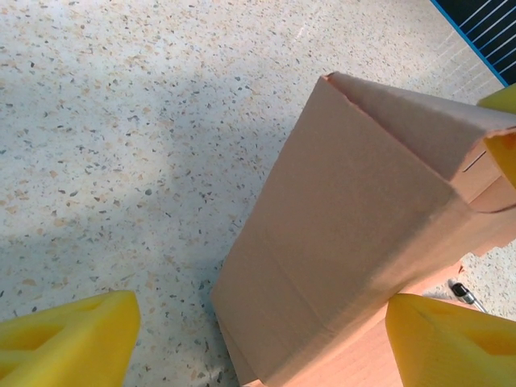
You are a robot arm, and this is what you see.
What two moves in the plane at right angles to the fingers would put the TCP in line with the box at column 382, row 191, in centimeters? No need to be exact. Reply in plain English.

For a straight-on approach to the box at column 382, row 191, shift the end effector 3 centimetres right and 4 centimetres up.

